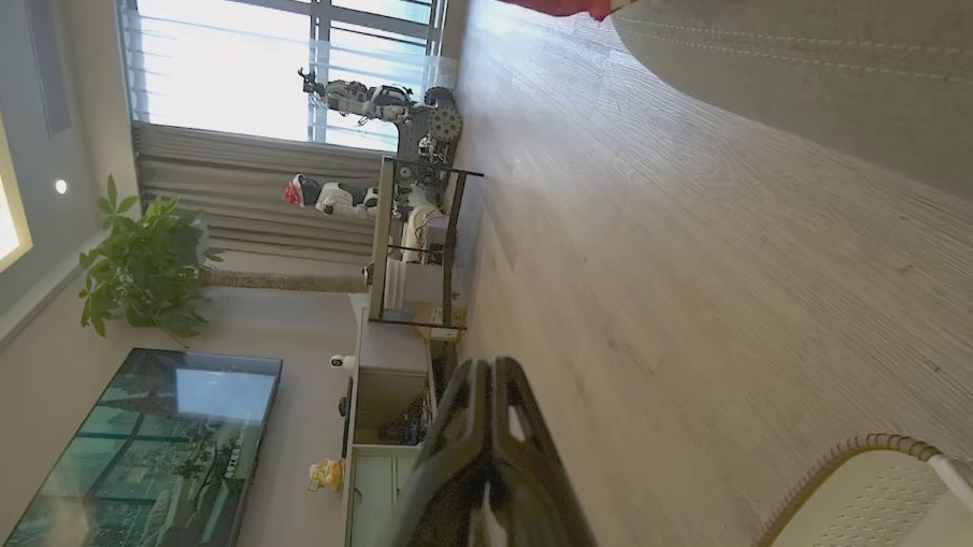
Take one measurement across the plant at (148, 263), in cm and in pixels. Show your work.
Actual size ~ 84.9 cm
Edge pixels: (135, 325), (163, 198)
Apparent size = sqrt((163 - 135)**2 + (325 - 198)**2) = 130 px
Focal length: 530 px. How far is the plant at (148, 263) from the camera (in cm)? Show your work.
Depth = focal length * actual size / apparent size = 530 * 84.9 / 130 = 346.1 cm
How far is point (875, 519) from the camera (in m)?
0.385
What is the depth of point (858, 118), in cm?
26.6
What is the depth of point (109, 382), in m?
2.859
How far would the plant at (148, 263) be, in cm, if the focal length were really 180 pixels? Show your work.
Depth = focal length * actual size / apparent size = 180 * 84.9 / 130 = 117.6 cm
